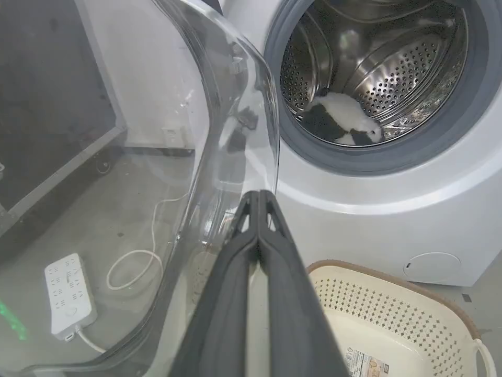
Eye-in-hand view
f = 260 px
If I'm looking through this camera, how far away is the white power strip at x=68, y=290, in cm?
Around 65.0 cm

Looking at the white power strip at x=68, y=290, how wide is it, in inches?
Around 3.9 in

